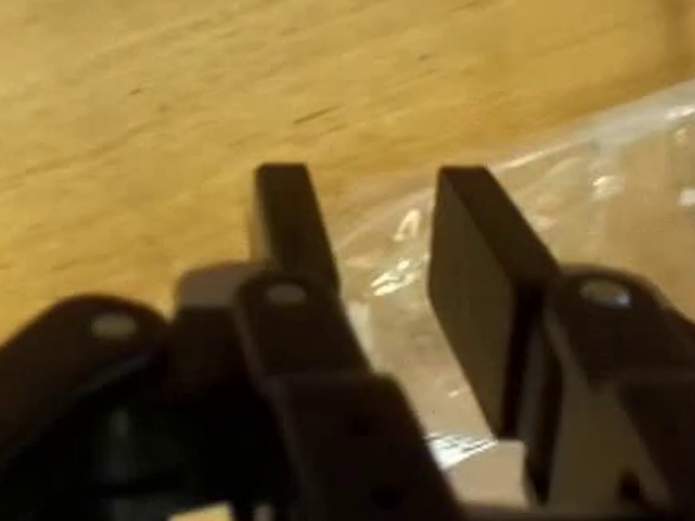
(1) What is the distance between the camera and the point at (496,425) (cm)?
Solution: 15.2 cm
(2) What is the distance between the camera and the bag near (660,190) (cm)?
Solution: 35.4 cm
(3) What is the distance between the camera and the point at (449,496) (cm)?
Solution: 9.3 cm
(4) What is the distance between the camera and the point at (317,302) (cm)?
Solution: 12.8 cm
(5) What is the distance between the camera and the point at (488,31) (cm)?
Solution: 30.9 cm
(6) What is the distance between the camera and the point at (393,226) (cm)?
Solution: 33.9 cm
